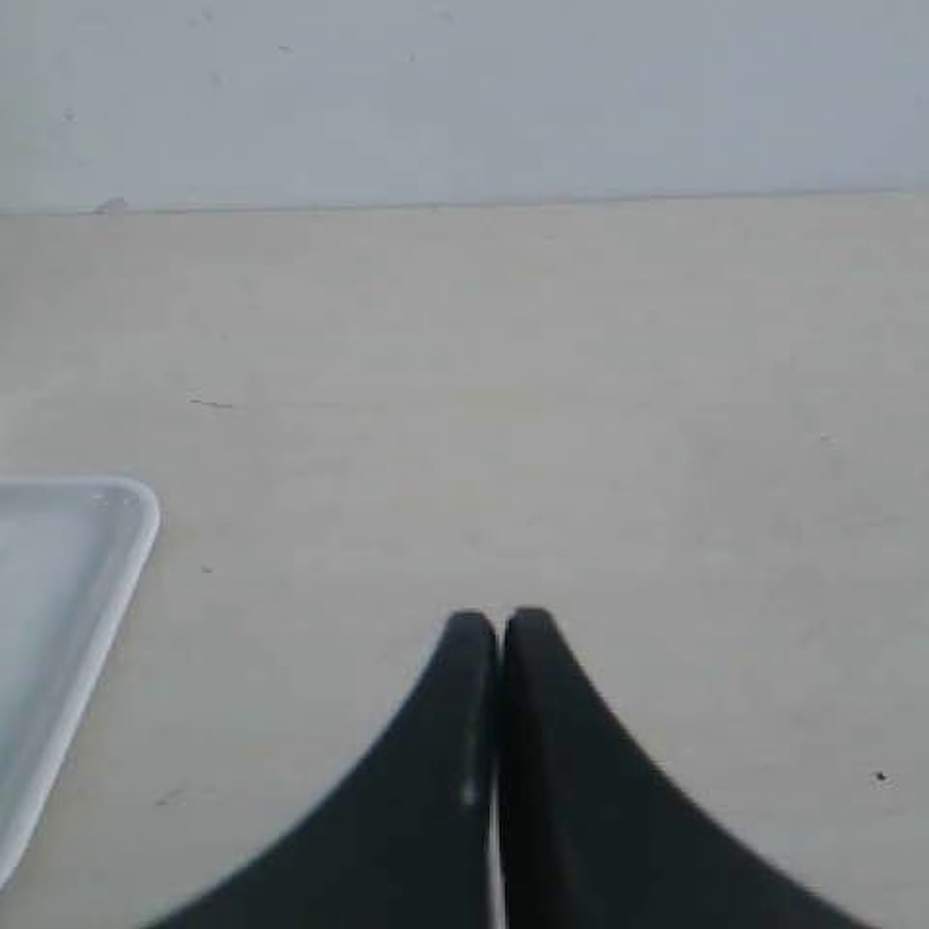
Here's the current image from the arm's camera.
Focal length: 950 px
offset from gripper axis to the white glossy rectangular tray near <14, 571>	Left 7.2 inches / down 4.2 inches.
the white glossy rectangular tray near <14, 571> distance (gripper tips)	12.0 inches.
